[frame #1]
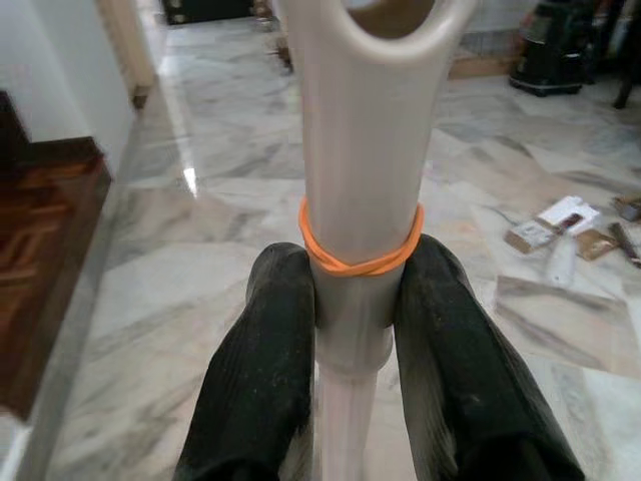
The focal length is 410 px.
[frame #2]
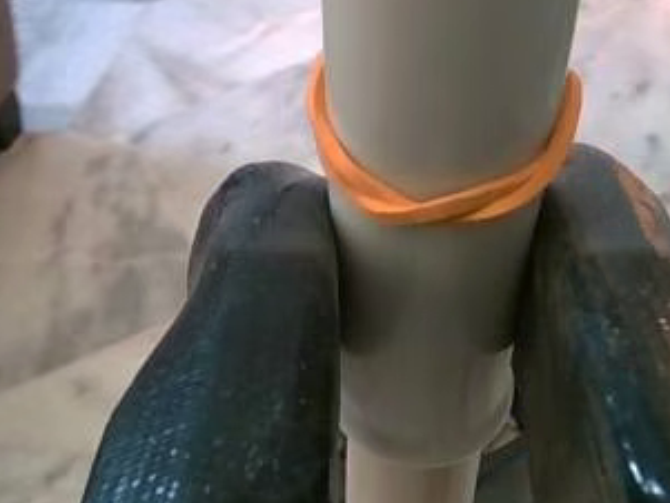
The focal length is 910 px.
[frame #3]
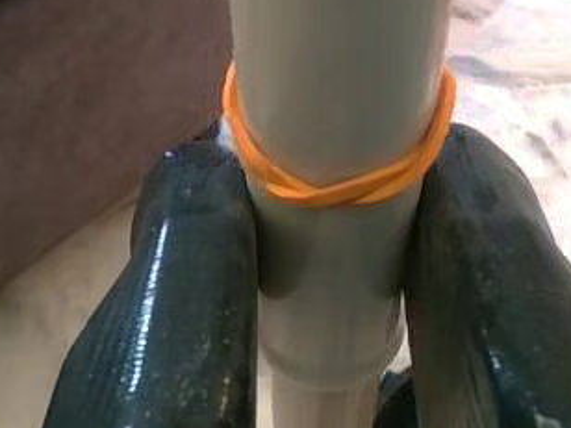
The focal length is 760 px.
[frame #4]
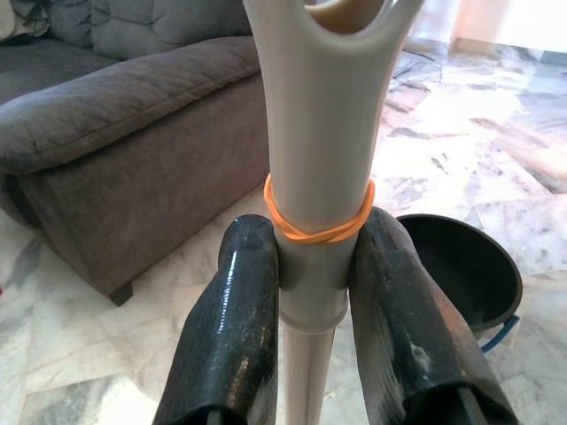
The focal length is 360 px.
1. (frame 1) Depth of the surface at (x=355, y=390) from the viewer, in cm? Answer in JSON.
{"estimate_cm": 11.6}
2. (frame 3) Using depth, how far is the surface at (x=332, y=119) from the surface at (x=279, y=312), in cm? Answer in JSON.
{"estimate_cm": 3.5}
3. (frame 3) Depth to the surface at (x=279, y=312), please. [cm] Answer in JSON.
{"estimate_cm": 9.7}
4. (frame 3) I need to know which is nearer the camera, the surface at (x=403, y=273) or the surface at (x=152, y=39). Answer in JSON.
{"estimate": "surface at (x=403, y=273)"}
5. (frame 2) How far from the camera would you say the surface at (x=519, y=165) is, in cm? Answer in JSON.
{"estimate_cm": 7.3}
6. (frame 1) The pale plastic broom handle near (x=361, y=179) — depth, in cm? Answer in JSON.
{"estimate_cm": 6.3}
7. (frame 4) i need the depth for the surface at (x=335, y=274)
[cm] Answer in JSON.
{"estimate_cm": 8.6}
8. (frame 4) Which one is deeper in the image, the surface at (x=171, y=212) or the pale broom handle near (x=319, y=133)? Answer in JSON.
{"estimate": "surface at (x=171, y=212)"}
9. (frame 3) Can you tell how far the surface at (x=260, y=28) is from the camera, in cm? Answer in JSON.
{"estimate_cm": 6.6}
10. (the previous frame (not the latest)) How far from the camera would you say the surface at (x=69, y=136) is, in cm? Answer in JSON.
{"estimate_cm": 85.1}
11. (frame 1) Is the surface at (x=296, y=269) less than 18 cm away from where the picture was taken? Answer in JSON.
{"estimate": true}
